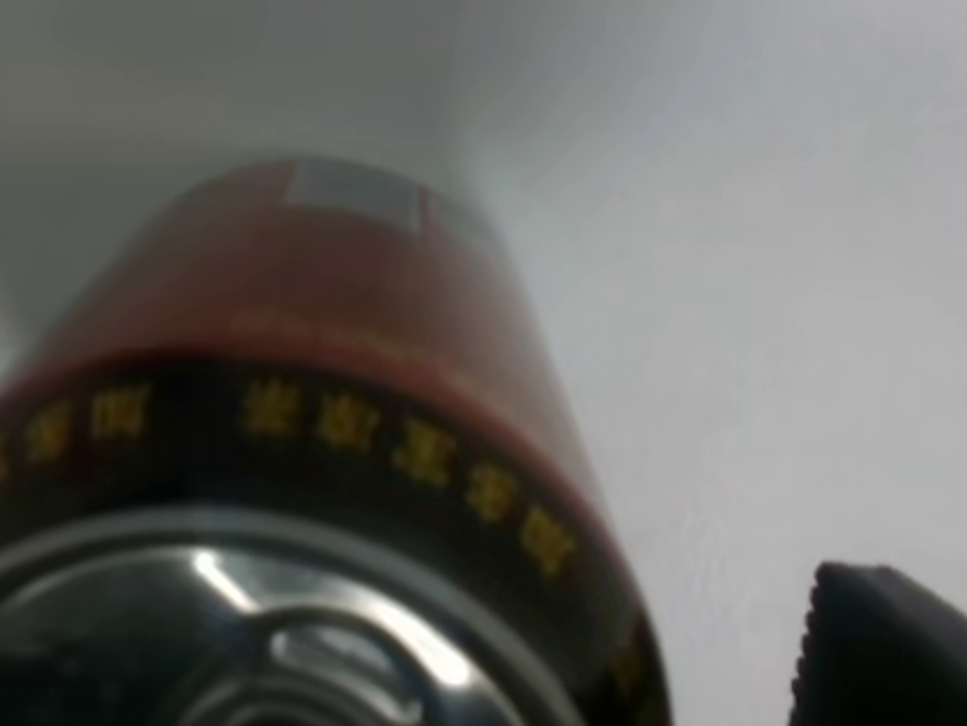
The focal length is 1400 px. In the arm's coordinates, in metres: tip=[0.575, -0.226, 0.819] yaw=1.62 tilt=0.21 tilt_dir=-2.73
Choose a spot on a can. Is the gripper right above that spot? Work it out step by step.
Can: pixel (286, 384)
Spot straight below the gripper: (369, 489)
Gap right in the image ≈ -0.003 m
Gap up in the image ≈ 0.032 m
Image right, in the arm's axes = (cos(yaw), sin(yaw)) = (cos(1.62), sin(1.62)) = (-0.049, 0.999)
Image up, in the arm's axes = (-sin(yaw), cos(yaw)) = (-0.999, -0.049)
Move = gap right × image right + gap up × image up = -0.003 × (-0.049, 0.999) + 0.032 × (-0.999, -0.049) = (-0.032, -0.005) m
Goal = tip + move = (0.575, -0.226) + (-0.032, -0.005) = (0.543, -0.231) m
Distance to move = √((-0.032)² + (-0.005)²) = 0.032 m
Lined up (within 0.02 m)? 0.032 ≥ 0.02, so no
